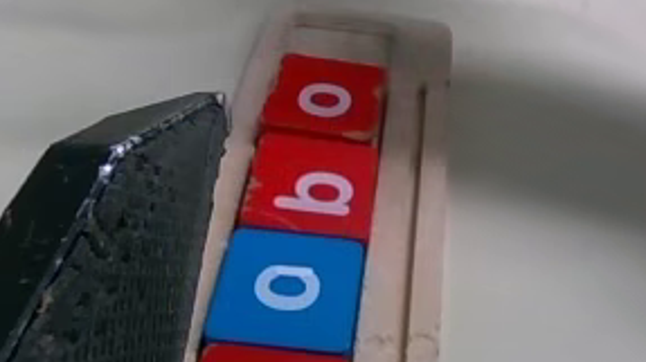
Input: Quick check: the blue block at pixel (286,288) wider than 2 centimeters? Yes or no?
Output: yes
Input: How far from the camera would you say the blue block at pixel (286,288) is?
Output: 20.7 centimeters
